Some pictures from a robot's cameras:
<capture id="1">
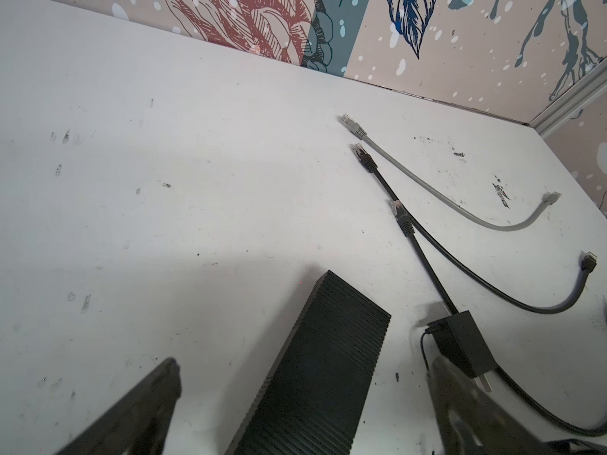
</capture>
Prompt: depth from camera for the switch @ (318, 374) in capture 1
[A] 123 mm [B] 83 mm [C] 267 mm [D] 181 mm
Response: D

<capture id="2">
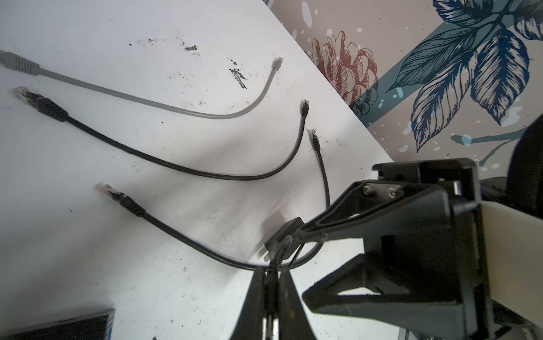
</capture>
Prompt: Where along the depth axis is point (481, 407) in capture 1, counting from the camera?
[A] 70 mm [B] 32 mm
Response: A

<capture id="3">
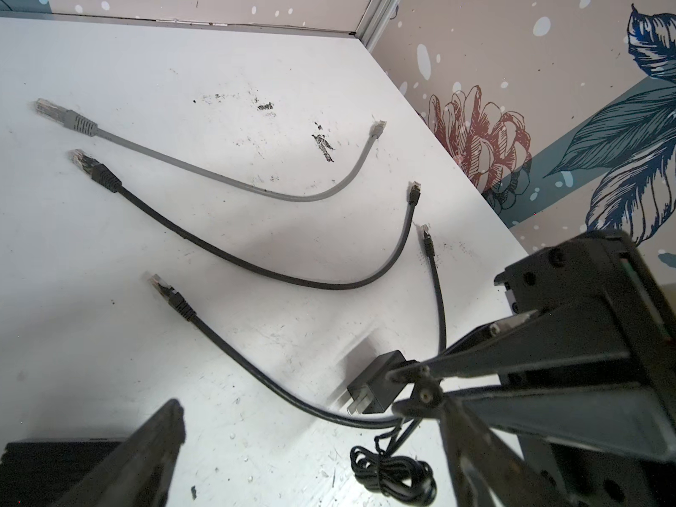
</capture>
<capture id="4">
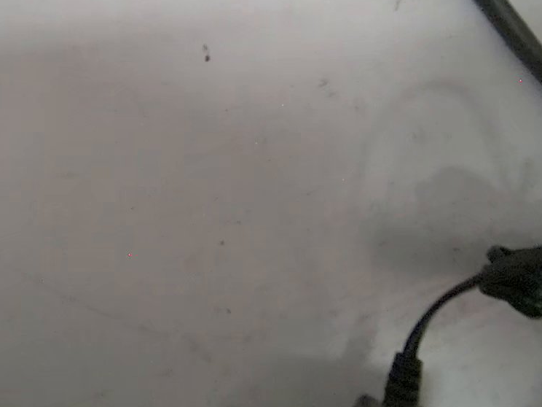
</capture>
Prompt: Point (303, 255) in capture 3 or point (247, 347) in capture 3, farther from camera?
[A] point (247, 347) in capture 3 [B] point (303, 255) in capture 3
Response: B

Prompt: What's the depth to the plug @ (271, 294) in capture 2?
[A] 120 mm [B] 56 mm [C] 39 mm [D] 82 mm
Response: D

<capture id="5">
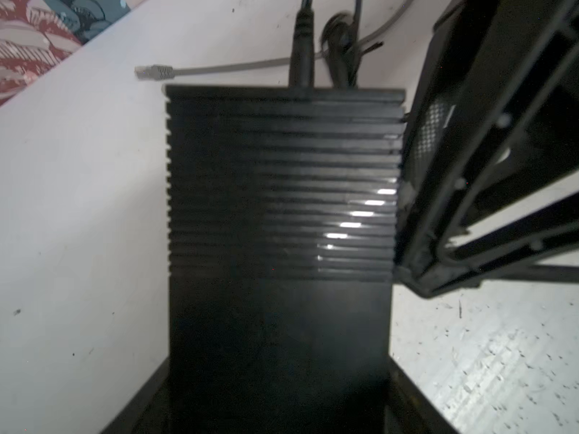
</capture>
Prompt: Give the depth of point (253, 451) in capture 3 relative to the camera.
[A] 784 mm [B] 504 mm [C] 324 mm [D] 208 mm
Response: D

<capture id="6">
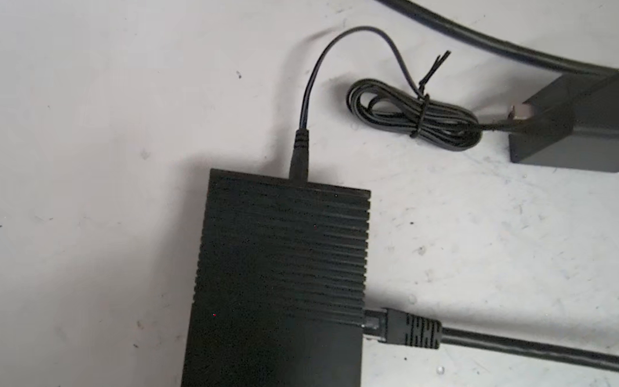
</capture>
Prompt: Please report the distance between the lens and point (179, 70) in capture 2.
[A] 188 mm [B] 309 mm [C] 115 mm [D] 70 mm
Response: B

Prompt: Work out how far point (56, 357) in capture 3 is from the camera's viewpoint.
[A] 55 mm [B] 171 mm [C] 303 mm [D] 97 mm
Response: B

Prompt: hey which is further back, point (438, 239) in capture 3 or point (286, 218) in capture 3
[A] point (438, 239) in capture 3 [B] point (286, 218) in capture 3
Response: A

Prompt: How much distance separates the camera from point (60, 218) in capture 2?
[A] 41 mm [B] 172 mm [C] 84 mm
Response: B

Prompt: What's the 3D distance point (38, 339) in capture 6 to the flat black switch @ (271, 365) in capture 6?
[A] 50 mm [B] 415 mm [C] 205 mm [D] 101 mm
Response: D

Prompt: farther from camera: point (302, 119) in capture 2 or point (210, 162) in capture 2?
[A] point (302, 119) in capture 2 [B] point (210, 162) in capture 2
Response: A

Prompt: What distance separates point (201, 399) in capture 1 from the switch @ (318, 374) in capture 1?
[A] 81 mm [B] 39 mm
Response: A

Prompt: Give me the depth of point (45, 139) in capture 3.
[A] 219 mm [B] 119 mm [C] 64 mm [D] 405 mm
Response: A

